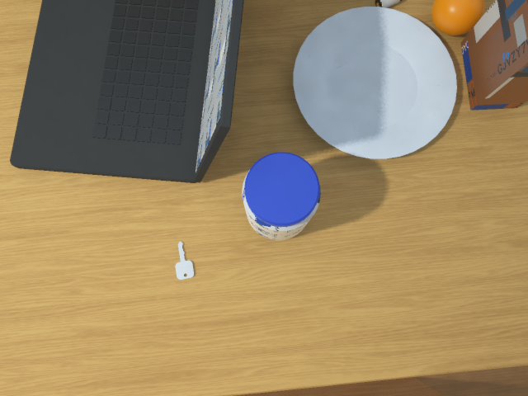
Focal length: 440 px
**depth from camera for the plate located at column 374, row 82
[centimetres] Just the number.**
57.5

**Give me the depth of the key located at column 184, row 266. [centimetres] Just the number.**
53.1

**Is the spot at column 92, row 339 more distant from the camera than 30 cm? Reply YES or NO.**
YES

